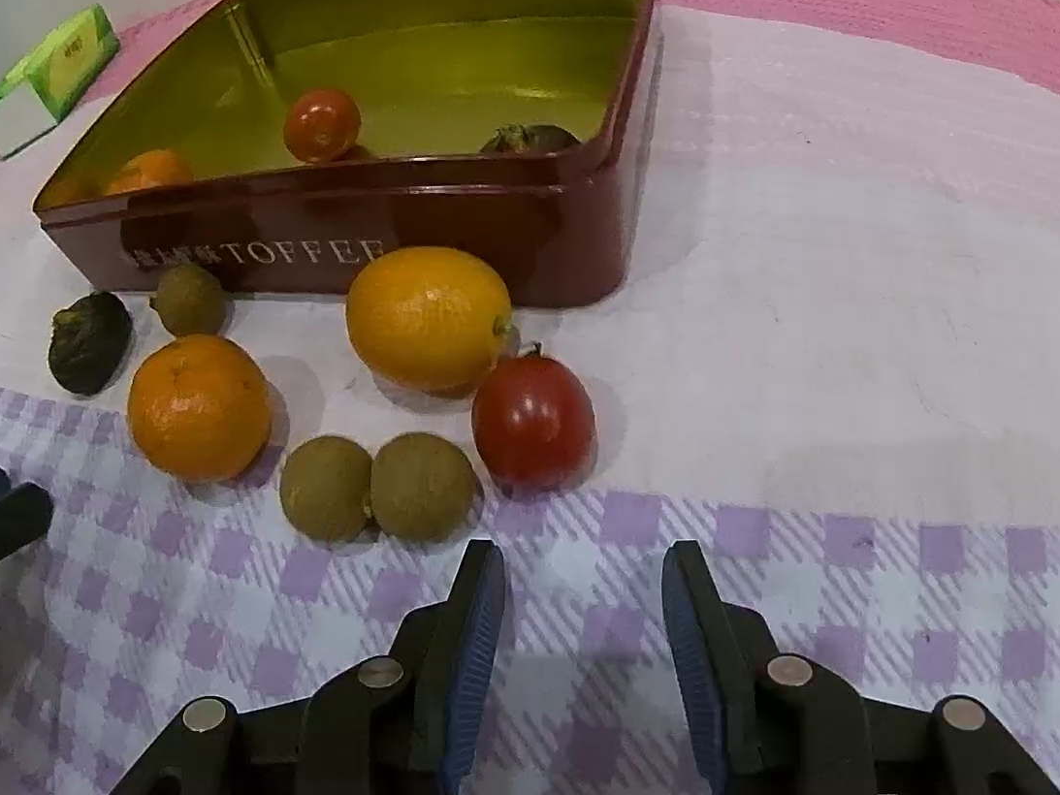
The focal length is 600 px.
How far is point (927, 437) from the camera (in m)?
0.134
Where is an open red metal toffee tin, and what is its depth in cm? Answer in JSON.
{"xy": [489, 224], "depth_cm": 13.6}
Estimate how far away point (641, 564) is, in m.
0.127
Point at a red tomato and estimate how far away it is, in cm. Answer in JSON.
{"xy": [532, 420], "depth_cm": 12.3}
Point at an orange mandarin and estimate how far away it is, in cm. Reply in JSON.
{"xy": [149, 171], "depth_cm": 17.8}
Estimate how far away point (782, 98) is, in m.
0.203
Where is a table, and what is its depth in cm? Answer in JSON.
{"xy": [974, 670], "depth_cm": 10.7}
